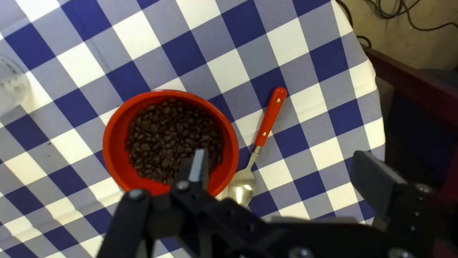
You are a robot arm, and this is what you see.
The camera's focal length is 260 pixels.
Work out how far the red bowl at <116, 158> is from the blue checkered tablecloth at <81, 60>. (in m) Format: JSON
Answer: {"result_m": 0.131}
